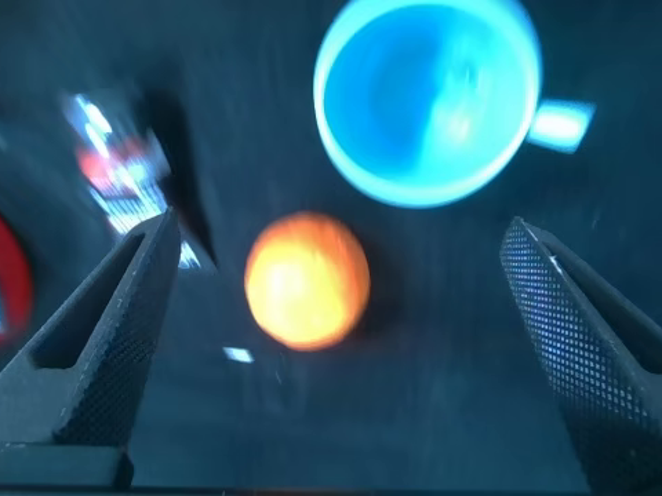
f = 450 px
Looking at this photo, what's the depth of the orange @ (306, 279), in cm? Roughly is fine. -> 23cm
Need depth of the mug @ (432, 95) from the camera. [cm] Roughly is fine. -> 25cm
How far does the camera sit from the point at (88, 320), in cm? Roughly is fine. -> 9cm
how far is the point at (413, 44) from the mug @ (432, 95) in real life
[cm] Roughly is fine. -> 3cm
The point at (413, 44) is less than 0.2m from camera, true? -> No
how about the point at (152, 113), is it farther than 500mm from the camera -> No
